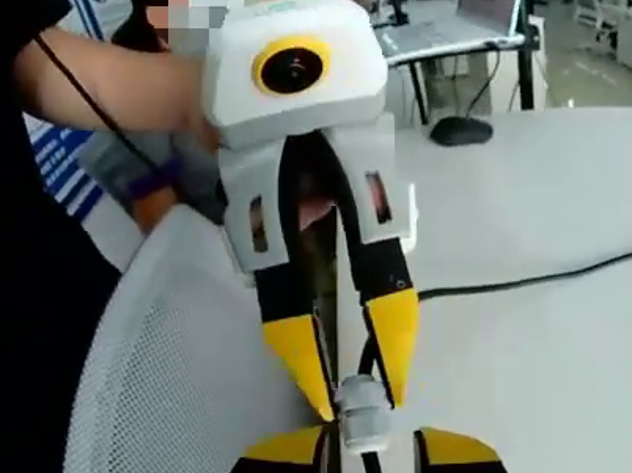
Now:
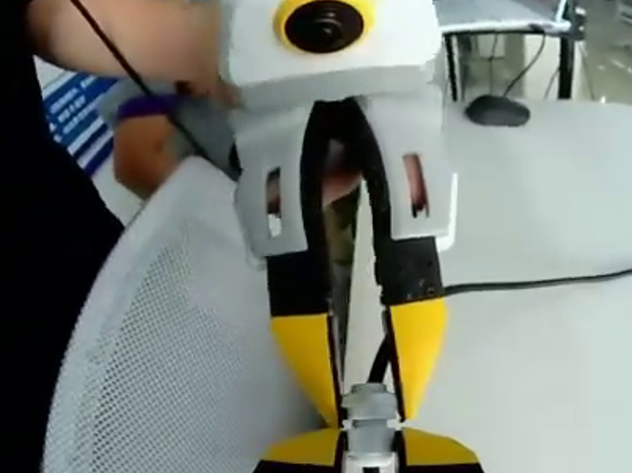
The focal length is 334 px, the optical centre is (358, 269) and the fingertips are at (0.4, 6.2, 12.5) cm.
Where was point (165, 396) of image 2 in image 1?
[177, 420]
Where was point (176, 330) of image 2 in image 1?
[178, 362]
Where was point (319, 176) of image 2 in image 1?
[296, 202]
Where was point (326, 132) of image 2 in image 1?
[298, 163]
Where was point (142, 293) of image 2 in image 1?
[144, 329]
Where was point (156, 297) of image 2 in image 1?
[158, 333]
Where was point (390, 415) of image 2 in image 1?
[380, 402]
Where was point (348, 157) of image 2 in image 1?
[319, 185]
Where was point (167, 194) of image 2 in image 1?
[159, 237]
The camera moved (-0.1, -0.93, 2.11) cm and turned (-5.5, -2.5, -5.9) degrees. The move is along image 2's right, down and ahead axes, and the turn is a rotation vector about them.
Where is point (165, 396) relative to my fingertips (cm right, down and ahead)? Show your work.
In image 1: (177, 420)
Lens distortion: too large to triangulate
Depth ≈ 20.2 cm
Right of the camera ≈ -14.1 cm
Down from the camera ≈ 9.3 cm
From the fingertips = (right, down, depth) - fingertips = (-14.1, 9.3, 20.2) - (0.4, 6.2, 12.5) = (-14.5, 3.1, 7.7) cm
If I closed now, would that point be between the fingertips? no
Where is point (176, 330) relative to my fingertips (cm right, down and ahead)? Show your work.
In image 1: (178, 362)
Lens distortion: too large to triangulate
Depth ≈ 22.8 cm
Right of the camera ≈ -14.0 cm
Down from the camera ≈ 4.7 cm
From the fingertips = (right, down, depth) - fingertips = (-14.0, 4.7, 22.8) - (0.4, 6.2, 12.5) = (-14.4, -1.5, 10.3) cm
If I closed now, would that point be between the fingertips? no
